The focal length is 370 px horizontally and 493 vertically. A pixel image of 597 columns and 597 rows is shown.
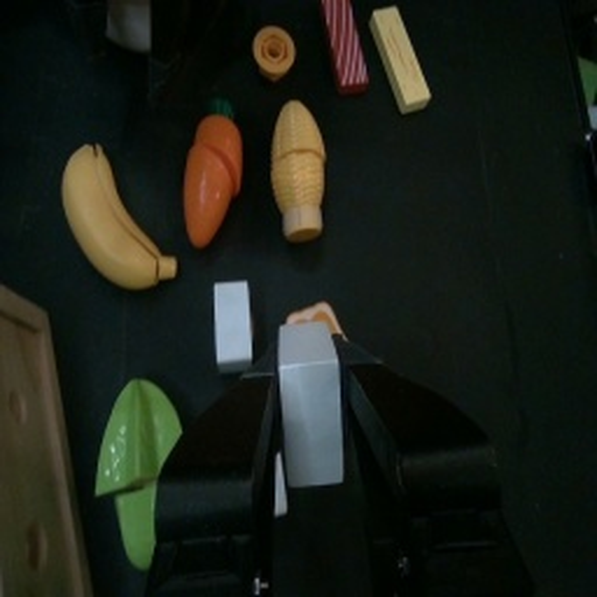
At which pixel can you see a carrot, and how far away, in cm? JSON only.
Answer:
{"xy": [213, 176], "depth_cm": 22.9}

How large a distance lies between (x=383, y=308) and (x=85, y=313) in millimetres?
194

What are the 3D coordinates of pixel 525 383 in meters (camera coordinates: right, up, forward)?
(0.160, -0.044, 0.257)

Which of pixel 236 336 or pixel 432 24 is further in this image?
pixel 432 24

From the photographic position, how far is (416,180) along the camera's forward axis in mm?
276

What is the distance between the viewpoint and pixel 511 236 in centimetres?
27.8

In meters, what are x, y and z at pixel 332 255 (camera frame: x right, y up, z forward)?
(0.023, 0.024, 0.257)

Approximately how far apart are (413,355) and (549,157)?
17.8 centimetres

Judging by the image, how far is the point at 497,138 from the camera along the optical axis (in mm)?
294

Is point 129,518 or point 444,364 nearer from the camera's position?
point 129,518

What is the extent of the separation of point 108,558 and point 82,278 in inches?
4.97

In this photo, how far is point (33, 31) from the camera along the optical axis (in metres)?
0.262

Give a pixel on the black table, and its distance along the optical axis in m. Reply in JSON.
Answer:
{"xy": [467, 211], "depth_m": 0.277}

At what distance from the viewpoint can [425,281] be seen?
0.262 metres

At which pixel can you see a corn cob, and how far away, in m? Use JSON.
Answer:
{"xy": [297, 169], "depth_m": 0.236}

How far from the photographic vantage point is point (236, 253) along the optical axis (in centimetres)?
24.8

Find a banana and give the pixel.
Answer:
(110, 218)

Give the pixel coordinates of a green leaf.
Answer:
(134,444)

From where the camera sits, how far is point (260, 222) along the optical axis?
0.254m

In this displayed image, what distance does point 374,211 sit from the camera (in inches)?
10.54

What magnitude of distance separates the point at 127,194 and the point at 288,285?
0.388 ft
